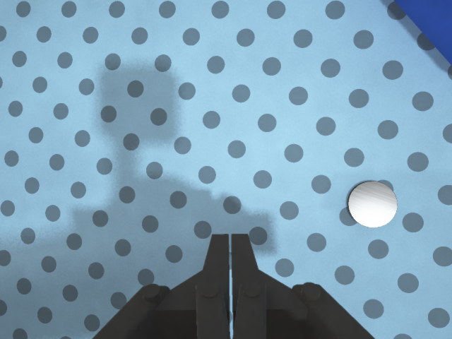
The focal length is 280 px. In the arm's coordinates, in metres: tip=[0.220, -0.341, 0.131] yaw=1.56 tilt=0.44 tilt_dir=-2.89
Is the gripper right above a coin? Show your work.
Coin: at (372, 204)
Going straight down, the gripper lands at: (241, 224)
Offset right in the picture ≈ 0.069 m
Offset up in the picture ≈ 0.012 m
Picture right, in the arm's axes = (cos(yaw), sin(yaw)) = (cos(1.56), sin(1.56)) = (0.011, 1.000)
Picture up, in the arm's axes = (-sin(yaw), cos(yaw)) = (-1.000, 0.011)
Move = offset right * picture right + offset up * picture up = 0.069 * (0.011, 1.000) + 0.012 * (-1.000, 0.011) = (-0.011, 0.069) m
New position = tip + move = (0.220, -0.341) + (-0.011, 0.069) = (0.209, -0.272) m
Length of the move = sqrt((-0.011)^2 + 0.069^2) = 0.070 m
Lined up (within 0.02 m)? 0.070 >= 0.02, so no
